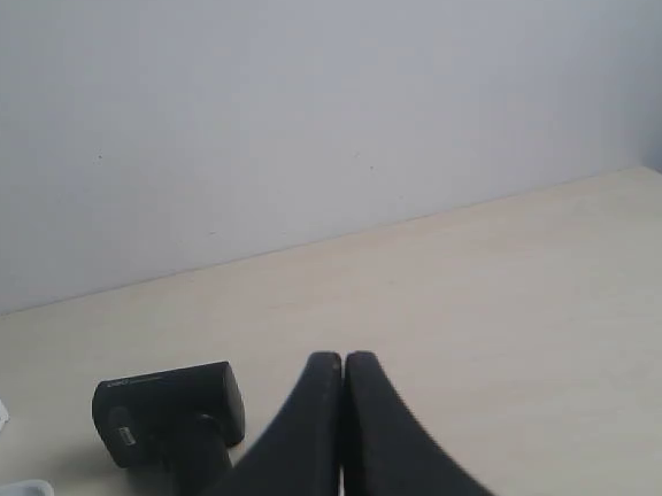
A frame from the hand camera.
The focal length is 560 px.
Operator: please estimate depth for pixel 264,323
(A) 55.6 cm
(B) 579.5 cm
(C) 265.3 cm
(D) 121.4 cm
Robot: A
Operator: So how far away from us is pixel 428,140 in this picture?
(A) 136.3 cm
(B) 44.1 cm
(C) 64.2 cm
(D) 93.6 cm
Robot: C
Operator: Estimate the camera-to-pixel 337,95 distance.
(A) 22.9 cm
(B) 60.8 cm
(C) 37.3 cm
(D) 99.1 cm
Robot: B
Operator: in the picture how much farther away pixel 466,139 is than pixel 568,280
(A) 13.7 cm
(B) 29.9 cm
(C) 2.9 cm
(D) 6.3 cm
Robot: A
